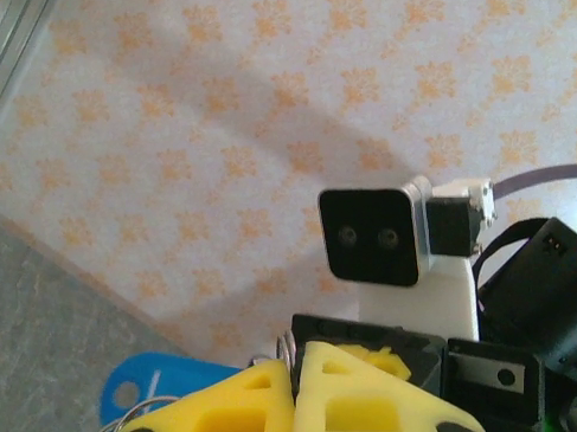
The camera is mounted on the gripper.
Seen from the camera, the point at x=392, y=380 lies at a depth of 3.1 inches.
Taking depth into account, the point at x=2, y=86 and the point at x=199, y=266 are 14.8 inches apart.
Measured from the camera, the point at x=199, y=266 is 28.4 inches away.
